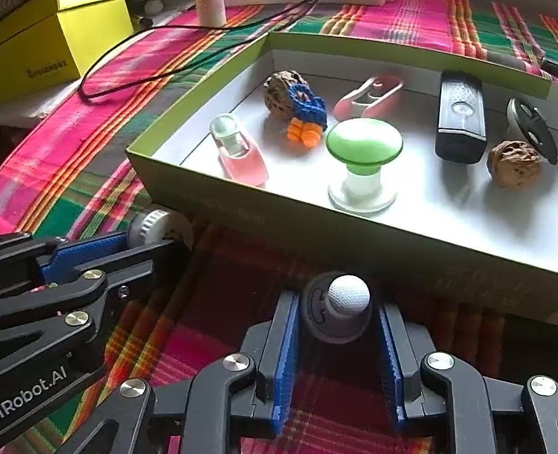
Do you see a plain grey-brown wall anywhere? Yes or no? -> no
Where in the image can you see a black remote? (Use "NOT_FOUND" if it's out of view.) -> <460, 115>
